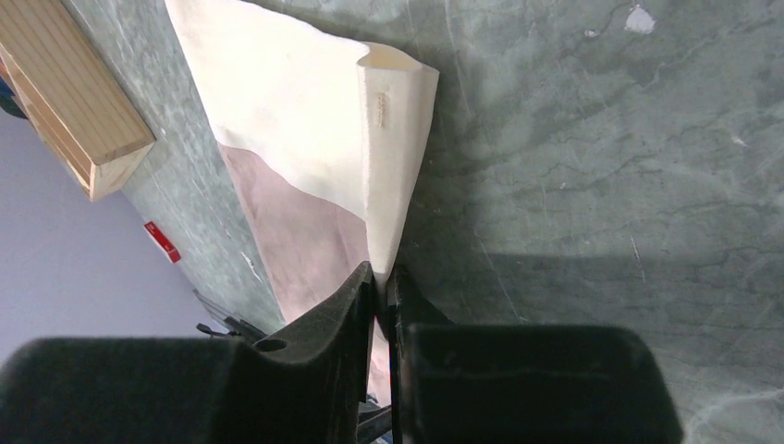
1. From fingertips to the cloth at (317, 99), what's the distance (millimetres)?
66 mm
